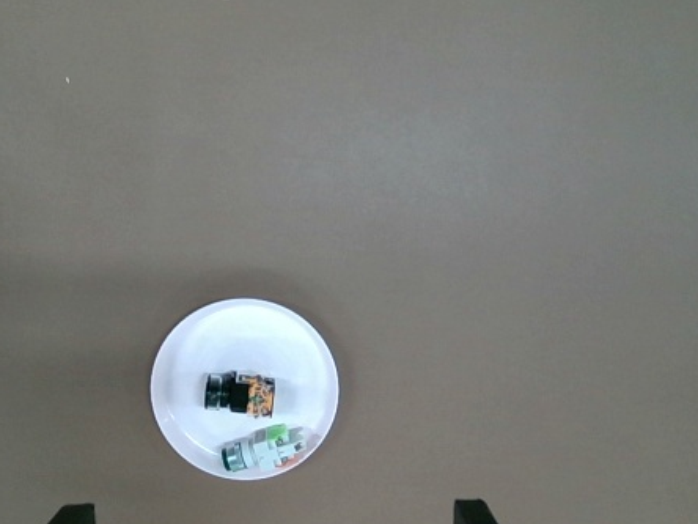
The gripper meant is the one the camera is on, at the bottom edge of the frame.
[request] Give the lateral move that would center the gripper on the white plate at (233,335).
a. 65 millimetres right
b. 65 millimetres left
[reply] b
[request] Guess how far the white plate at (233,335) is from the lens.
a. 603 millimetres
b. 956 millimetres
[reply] a
